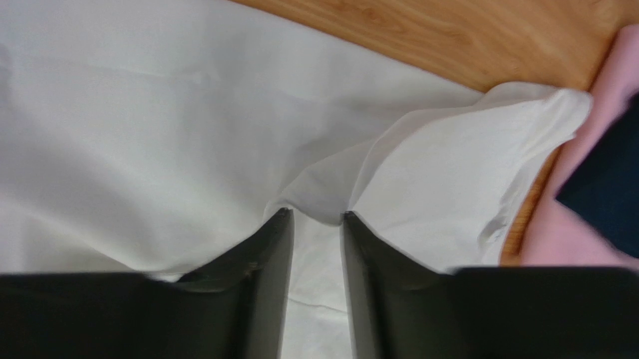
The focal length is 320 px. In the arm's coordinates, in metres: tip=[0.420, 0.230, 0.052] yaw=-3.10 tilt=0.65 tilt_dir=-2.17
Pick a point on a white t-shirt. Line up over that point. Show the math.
White t-shirt: pixel (319, 202)
Where the gripper would land: (293, 193)
Offset right in the image ≈ 0.014 m
Offset up in the image ≈ -0.007 m
Image right, in the arm's axes = (cos(yaw), sin(yaw)) = (cos(-3.10), sin(-3.10)) = (-0.999, -0.042)
Image up, in the arm's axes = (-sin(yaw), cos(yaw)) = (0.042, -0.999)
Move = offset right * image right + offset up * image up = 0.014 * (-0.999, -0.042) + (-0.007) * (0.042, -0.999) = (-0.014, 0.006) m
Target = tip + move = (0.420, 0.230) + (-0.014, 0.006) = (0.406, 0.236) m
Length of the move = sqrt((-0.014)^2 + 0.006^2) = 0.015 m
Lined up to begin with (within 0.02 m)? 0.015 < 0.02, so yes
